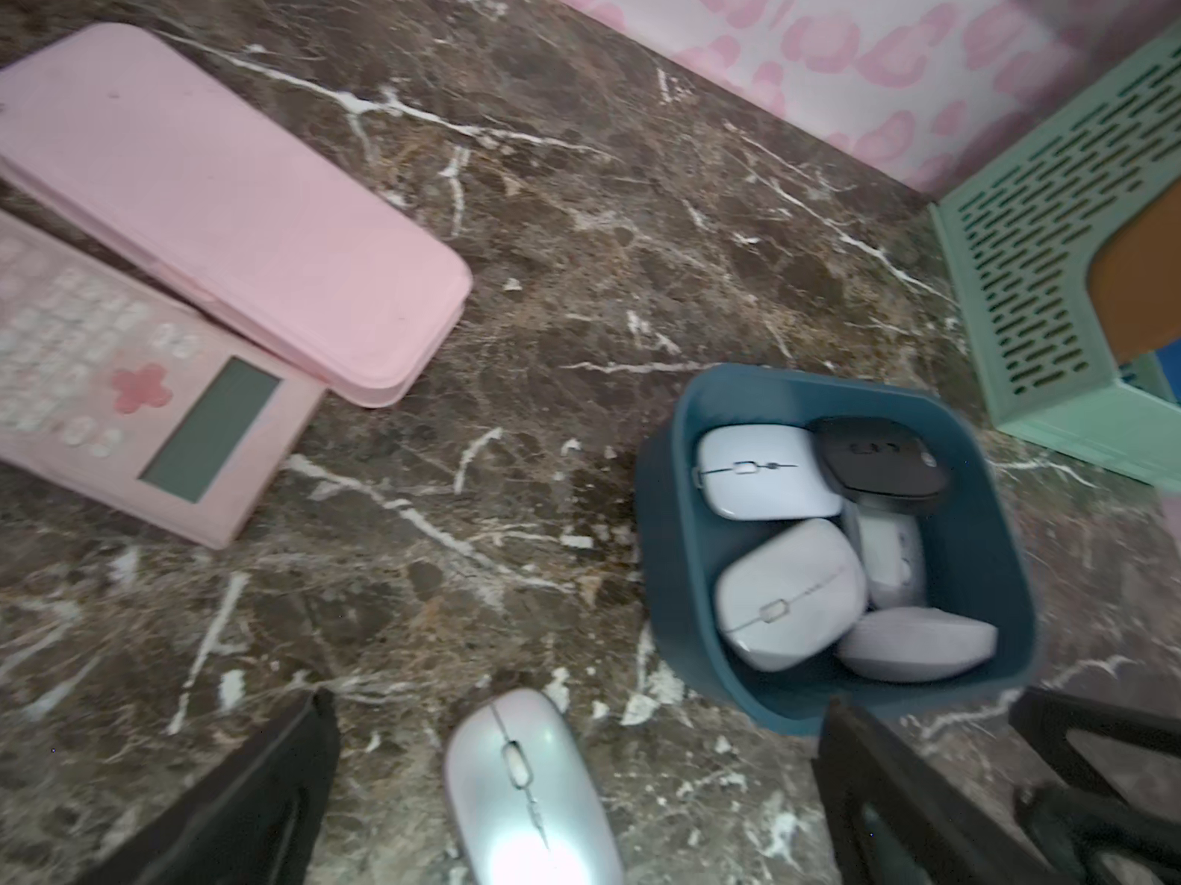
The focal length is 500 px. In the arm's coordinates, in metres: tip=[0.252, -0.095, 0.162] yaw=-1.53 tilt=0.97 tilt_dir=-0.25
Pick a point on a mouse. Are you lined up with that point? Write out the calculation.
Mouse: pixel (528, 796)
Spot straight below the gripper: (440, 702)
Gap right in the picture ≈ 0.035 m
Gap up in the picture ≈ -0.032 m
Picture right, in the arm's axes = (cos(yaw), sin(yaw)) = (cos(-1.53), sin(-1.53)) = (0.041, -0.999)
Picture up, in the arm's axes = (-sin(yaw), cos(yaw)) = (0.999, 0.041)
Move = gap right × picture right + gap up × picture up = 0.035 × (0.041, -0.999) + (-0.032) × (0.999, 0.041) = (-0.031, -0.036) m
New position = tip + move = (0.252, -0.095) + (-0.031, -0.036) = (0.221, -0.131) m
Distance to move = √((-0.031)² + (-0.036)²) = 0.048 m
Lined up (within 0.02 m)? 0.048 ≥ 0.02, so no
